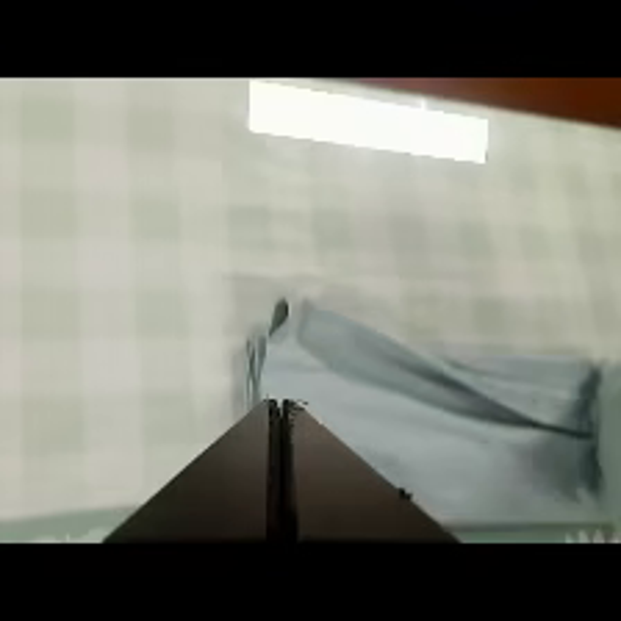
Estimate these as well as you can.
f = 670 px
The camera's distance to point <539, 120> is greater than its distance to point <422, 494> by 7.3 in.
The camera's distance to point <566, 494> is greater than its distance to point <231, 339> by 3.5 in.
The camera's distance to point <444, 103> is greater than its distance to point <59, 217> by 7.5 in.
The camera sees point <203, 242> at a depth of 20.5 in.
